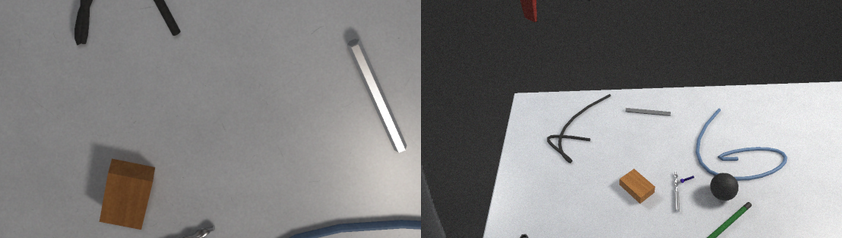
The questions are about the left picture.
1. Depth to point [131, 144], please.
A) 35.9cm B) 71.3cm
A)
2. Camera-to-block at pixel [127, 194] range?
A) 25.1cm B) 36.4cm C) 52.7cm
B)
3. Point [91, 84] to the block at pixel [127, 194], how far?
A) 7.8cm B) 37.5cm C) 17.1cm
A)
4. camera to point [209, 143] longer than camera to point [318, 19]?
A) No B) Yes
B)
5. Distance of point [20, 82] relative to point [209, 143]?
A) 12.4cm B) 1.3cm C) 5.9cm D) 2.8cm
A)
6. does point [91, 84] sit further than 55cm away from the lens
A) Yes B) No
B)
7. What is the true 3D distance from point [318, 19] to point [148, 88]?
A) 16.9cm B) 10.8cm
B)
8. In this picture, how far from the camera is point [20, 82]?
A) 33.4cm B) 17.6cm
A)
